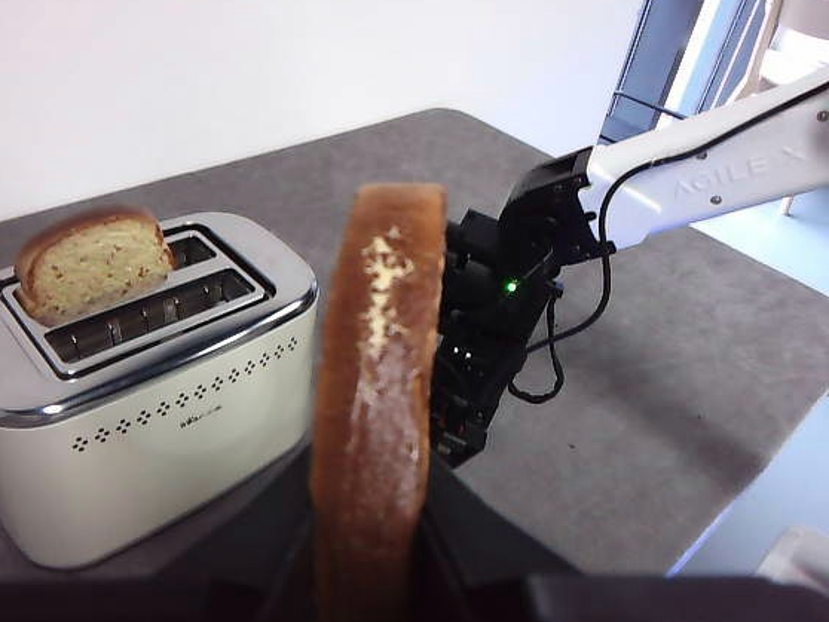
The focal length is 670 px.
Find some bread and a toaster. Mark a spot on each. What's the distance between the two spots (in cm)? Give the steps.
Bread: pixel (104, 256), depth ≈ 47.0 cm
Toaster: pixel (113, 419), depth ≈ 42.1 cm
Gap across the image ≈ 10.9 cm
Depth gap = 47.0 − 42.1 = 4.9 cm
Straight-line distance = √(gap across the image² + depth gap²) = √(10.9² + 4.9²) = 12.0 cm
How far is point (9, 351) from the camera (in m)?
0.424
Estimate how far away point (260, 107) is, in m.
1.003
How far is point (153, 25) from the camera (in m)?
0.830
